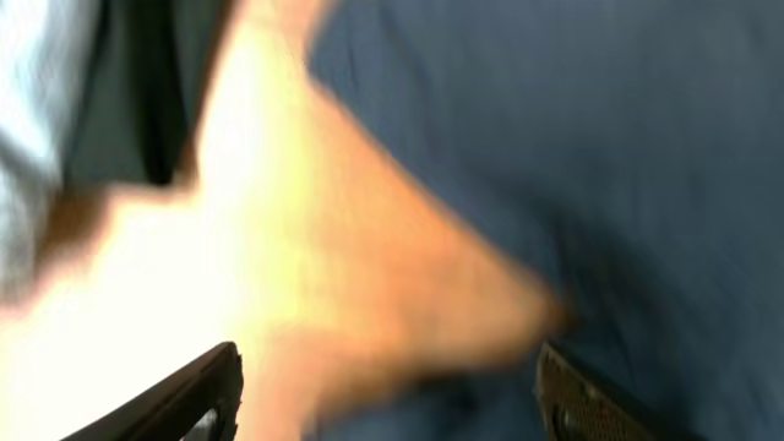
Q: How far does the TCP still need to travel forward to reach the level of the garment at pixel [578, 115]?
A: 14.3 centimeters
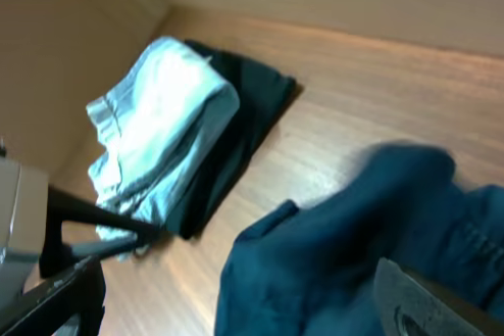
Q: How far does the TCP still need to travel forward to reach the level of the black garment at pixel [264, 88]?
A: 36.1 centimeters
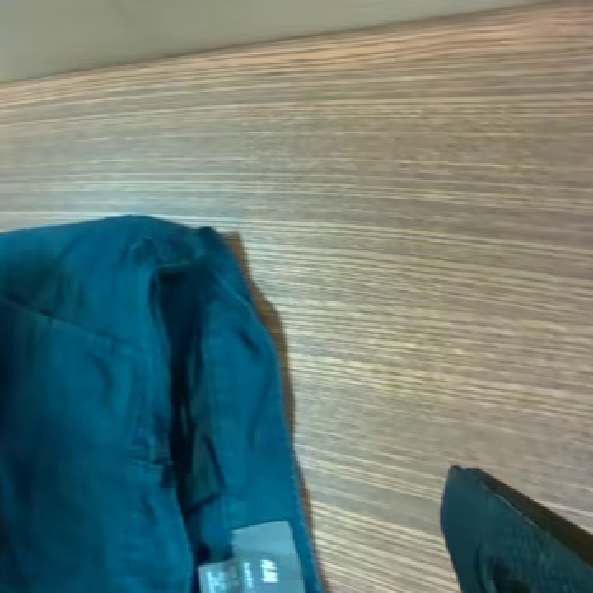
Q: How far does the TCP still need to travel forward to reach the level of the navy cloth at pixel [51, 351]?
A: 19.9 centimeters
